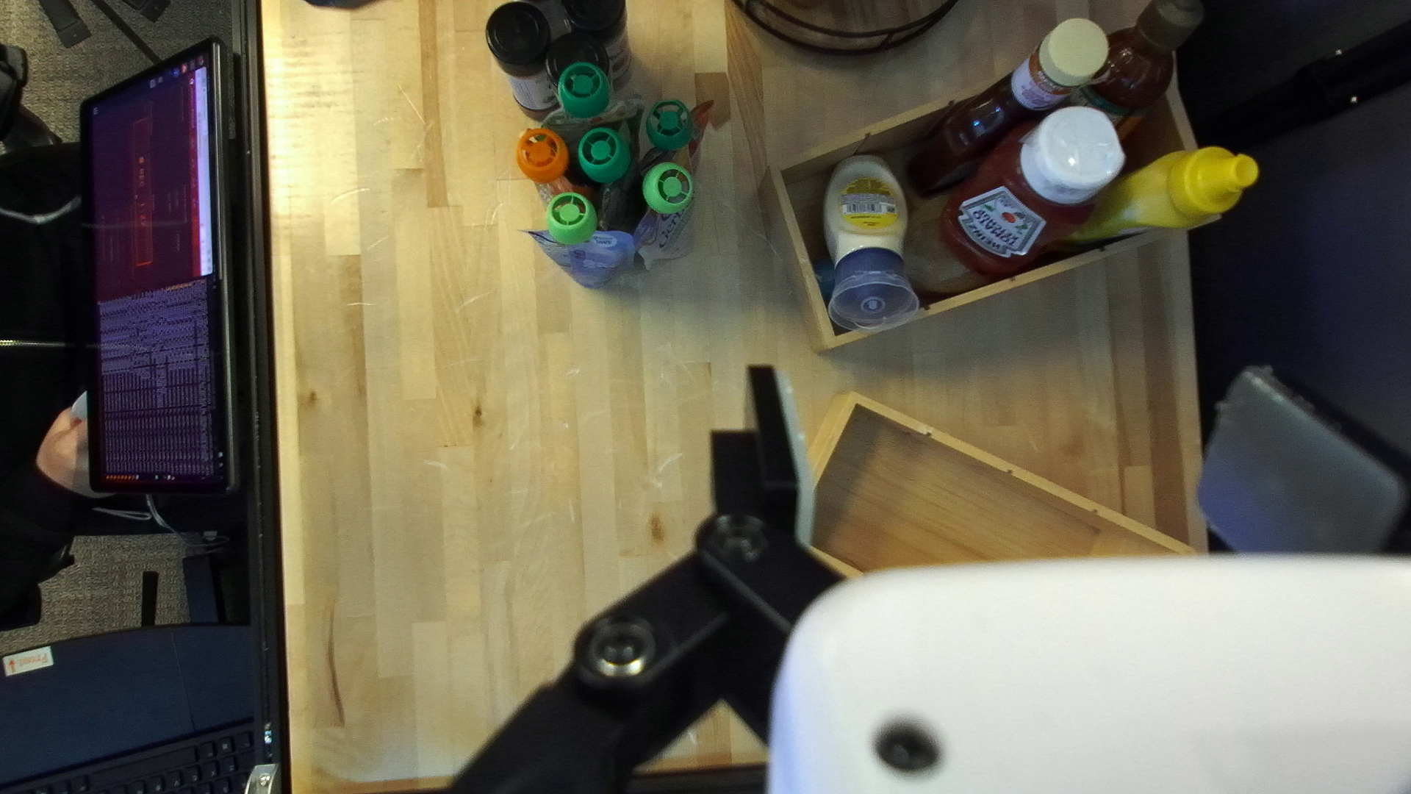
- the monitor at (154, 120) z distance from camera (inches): 26
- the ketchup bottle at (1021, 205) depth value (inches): 19
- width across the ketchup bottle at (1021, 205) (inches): 3
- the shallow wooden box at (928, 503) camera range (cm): 63
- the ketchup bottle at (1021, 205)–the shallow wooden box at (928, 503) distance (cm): 25
